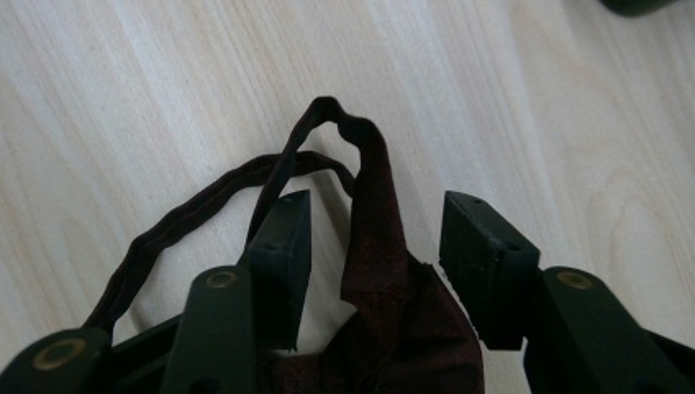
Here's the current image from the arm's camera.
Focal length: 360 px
Q: what depth is the surface at (x=182, y=209) at
Tell me briefly.
A: Approximately 4.8 inches.
Q: I'm checking: the surface at (x=558, y=184) further than 3 inches from the camera?
A: Yes
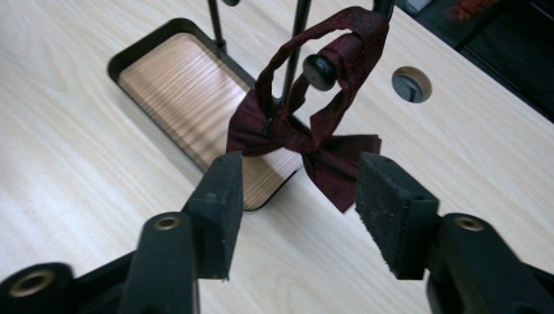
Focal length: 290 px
Q: what depth is the surface at (x=186, y=81) at
Tell me briefly.
A: Approximately 11.4 inches.
Q: I'm checking: the surface at (x=184, y=34) further than 26 inches from the camera?
A: No
